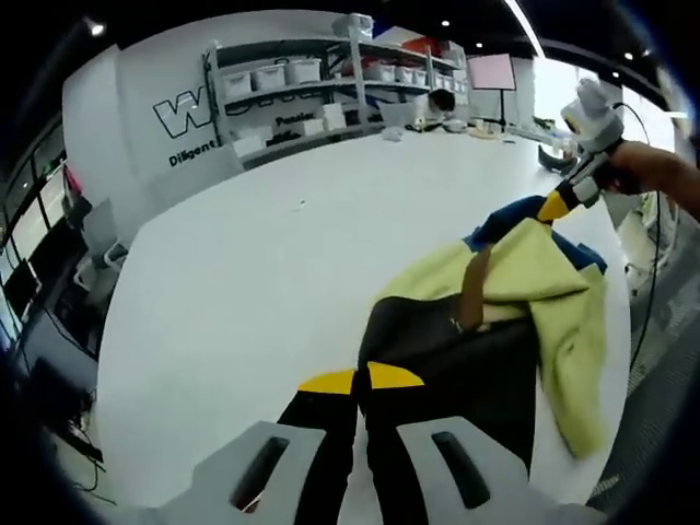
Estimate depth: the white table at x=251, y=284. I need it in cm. about 26.9 centimeters
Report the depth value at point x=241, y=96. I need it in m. about 1.415 meters
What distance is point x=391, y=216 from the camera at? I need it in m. about 0.364 meters
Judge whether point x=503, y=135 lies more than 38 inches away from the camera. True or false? true
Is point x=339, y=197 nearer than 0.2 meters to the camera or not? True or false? false
